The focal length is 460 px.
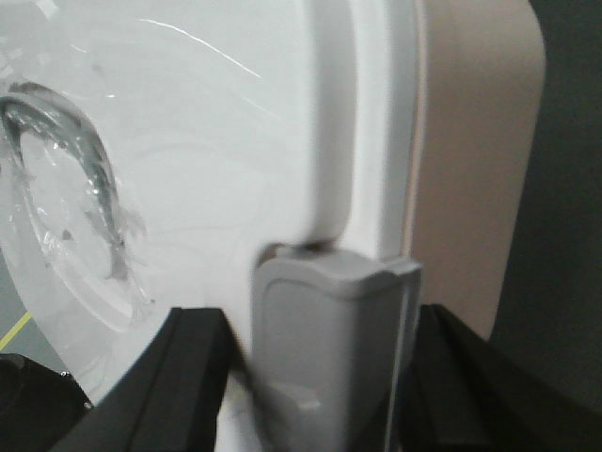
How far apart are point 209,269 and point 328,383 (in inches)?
1.60

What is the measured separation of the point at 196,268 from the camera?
0.11 meters

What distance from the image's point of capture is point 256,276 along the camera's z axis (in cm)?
9.1

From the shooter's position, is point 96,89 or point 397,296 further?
point 96,89

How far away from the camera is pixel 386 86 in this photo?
0.07 m

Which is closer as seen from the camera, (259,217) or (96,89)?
(259,217)

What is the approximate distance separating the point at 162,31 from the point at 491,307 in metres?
0.11

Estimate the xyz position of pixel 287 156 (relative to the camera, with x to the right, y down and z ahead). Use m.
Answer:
(-0.002, -0.010, 0.081)

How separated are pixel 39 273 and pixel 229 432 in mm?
144

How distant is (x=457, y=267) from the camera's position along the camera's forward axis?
0.11 meters

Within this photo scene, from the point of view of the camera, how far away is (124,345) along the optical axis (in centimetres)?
16.4

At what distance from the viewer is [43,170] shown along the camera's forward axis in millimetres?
165

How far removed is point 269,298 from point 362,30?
50mm

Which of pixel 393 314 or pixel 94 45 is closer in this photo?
pixel 393 314

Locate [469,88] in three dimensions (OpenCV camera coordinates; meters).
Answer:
(0.031, -0.022, 0.084)

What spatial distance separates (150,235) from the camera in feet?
0.42

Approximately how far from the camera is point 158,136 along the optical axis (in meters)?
0.11
